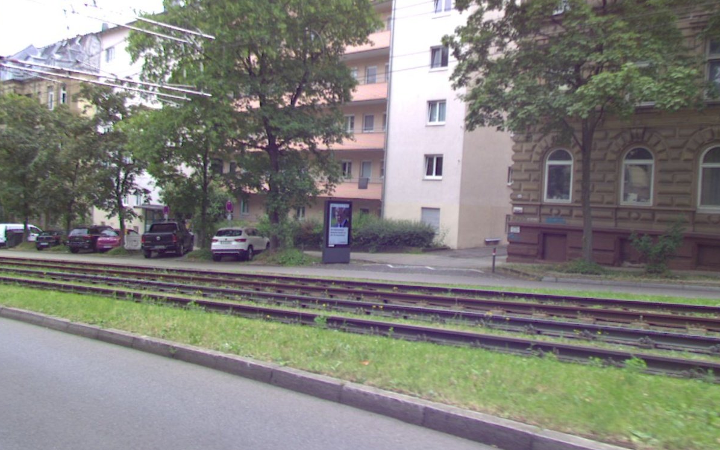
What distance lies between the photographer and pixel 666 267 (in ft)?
55.9

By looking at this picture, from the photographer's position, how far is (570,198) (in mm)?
24307

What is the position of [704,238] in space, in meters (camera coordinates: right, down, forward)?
(11.56, 0.43, 19.78)

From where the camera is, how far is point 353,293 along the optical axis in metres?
12.2

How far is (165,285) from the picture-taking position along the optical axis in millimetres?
16151

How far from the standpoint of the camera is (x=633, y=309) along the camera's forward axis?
10221 mm

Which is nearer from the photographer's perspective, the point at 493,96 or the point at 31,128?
the point at 493,96

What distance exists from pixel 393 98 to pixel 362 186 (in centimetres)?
511

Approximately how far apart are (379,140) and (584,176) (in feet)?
43.8

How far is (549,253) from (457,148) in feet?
27.3

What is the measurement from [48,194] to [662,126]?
35.6 m

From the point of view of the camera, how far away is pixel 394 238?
29.4 meters

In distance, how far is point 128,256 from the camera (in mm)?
34562

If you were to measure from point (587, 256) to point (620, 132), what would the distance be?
15.2ft

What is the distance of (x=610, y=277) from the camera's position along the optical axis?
1787 centimetres

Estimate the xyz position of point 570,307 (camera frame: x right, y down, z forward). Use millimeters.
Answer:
(3750, 1424, 10597)

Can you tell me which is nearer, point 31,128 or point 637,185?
point 637,185

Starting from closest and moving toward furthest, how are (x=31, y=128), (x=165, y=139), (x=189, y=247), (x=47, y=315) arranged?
(x=47, y=315) → (x=165, y=139) → (x=189, y=247) → (x=31, y=128)

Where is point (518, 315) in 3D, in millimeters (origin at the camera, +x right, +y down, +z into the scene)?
(2640, 1460, 9932)

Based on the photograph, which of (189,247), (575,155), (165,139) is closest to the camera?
(575,155)

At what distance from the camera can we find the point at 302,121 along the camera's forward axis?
2476 cm

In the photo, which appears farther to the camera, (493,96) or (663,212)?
(663,212)

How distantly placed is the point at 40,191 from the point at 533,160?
1373 inches
